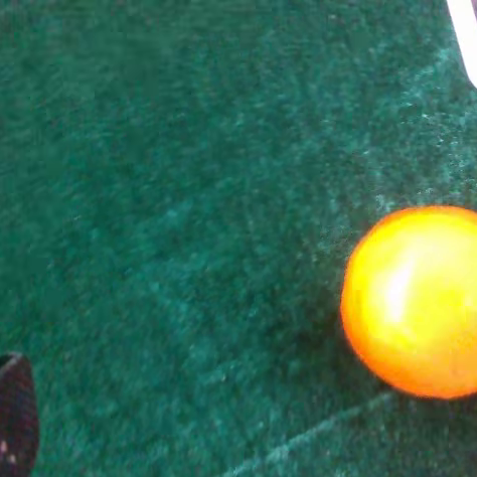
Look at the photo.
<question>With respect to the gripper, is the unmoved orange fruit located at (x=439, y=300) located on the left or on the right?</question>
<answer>right</answer>
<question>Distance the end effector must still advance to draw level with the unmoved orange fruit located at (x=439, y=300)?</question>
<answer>0.095 meters</answer>
